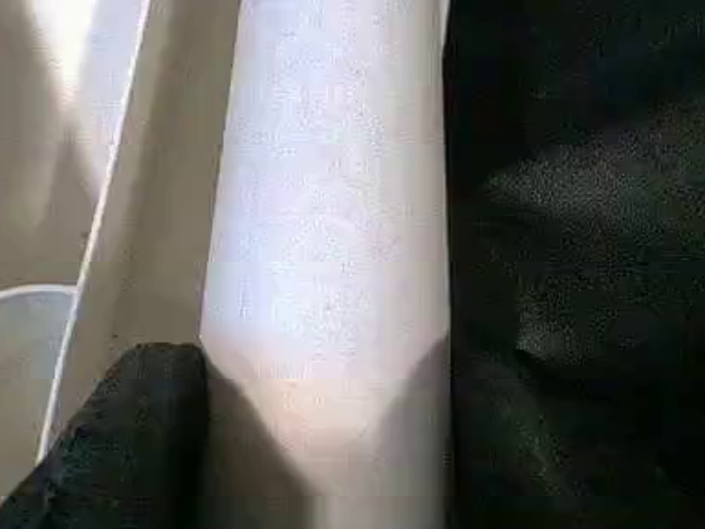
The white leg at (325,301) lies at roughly 9.8 centimetres from the camera.
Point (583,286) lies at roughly 17.2 centimetres from the camera.
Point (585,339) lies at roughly 16.8 centimetres from the camera.
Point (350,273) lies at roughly 10.0 centimetres from the camera.
